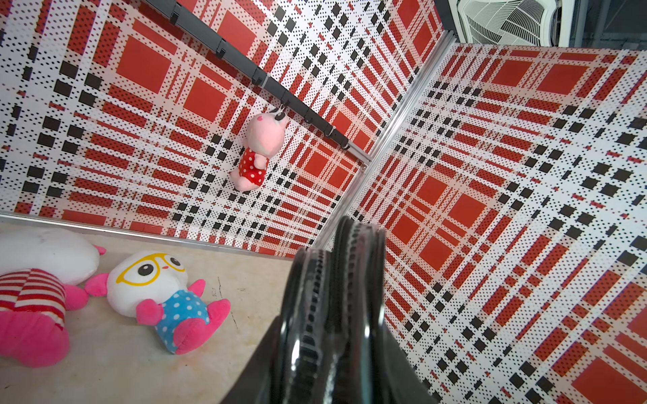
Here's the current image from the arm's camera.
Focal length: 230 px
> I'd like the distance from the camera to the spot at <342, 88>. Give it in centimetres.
68 centimetres
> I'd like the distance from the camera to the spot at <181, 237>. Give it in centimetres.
66 centimetres
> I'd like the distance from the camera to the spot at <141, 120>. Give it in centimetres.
48 centimetres
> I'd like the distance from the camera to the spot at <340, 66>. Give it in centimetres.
64 centimetres
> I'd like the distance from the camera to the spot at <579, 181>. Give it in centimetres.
50 centimetres
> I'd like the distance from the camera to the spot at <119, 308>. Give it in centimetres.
35 centimetres
